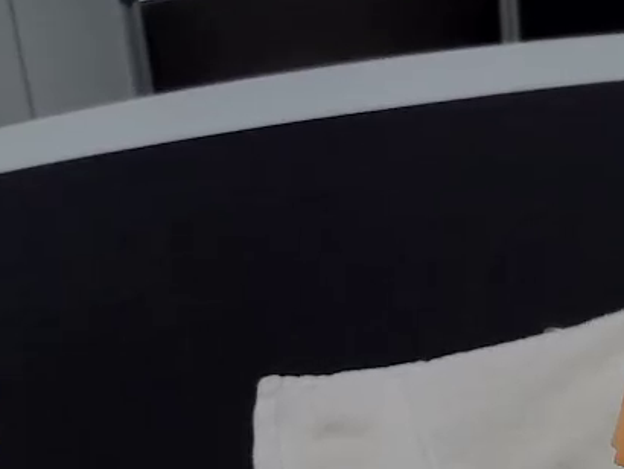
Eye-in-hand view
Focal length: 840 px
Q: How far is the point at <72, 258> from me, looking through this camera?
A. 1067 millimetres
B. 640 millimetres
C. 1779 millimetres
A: B
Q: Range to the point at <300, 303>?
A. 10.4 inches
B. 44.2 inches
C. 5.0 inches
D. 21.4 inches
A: D
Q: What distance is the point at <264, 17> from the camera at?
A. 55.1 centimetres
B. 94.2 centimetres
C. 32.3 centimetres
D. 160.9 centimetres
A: D
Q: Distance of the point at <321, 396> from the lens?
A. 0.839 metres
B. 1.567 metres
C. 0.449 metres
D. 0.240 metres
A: C
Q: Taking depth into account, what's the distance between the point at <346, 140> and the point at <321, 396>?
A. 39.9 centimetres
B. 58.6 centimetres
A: A
